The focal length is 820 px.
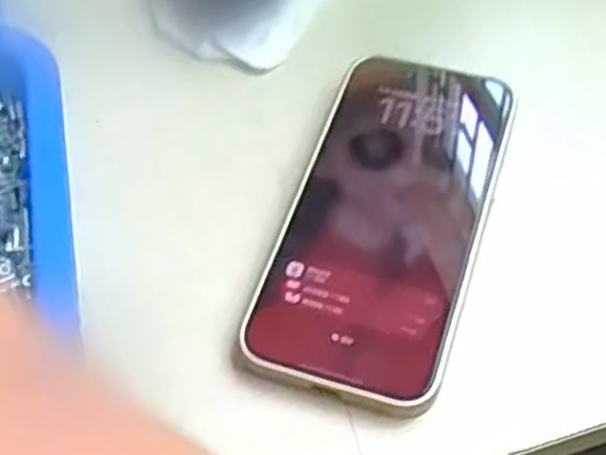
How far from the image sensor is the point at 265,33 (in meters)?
0.415

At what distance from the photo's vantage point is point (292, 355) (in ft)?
1.007

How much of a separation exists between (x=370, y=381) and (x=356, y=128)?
118 mm

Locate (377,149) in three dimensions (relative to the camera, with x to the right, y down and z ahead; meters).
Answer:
(0.033, -0.034, 0.360)

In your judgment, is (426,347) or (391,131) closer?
(426,347)

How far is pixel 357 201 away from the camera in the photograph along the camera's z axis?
0.347m

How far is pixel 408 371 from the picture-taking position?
0.992 ft

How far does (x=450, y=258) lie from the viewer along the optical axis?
324 millimetres

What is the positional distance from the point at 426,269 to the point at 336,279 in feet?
0.117

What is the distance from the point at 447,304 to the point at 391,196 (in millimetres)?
55

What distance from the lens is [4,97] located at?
1.270ft

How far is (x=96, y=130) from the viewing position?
0.403 meters

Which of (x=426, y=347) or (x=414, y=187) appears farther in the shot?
(x=414, y=187)

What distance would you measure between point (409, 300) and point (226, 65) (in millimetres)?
161

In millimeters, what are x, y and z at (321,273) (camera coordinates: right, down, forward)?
(7, 18, 328)

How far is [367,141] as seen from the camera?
361mm

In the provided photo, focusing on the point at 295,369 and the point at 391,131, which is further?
the point at 391,131

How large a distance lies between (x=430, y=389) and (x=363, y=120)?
12.8 centimetres

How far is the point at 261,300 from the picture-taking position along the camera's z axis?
1.060 feet

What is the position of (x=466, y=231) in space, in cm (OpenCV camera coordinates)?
(6.6, 0.2, 33.0)

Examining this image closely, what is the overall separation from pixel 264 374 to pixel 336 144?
108 millimetres
